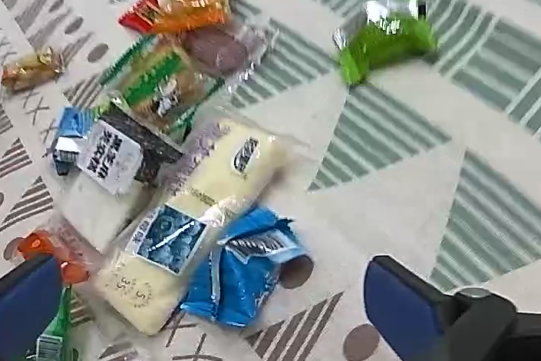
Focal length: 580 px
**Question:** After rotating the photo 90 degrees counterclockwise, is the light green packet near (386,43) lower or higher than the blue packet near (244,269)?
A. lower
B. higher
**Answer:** B

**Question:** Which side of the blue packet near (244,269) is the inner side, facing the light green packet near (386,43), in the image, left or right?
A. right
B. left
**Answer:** A

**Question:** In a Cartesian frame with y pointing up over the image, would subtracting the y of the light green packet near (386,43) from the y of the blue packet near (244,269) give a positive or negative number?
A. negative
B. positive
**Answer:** A

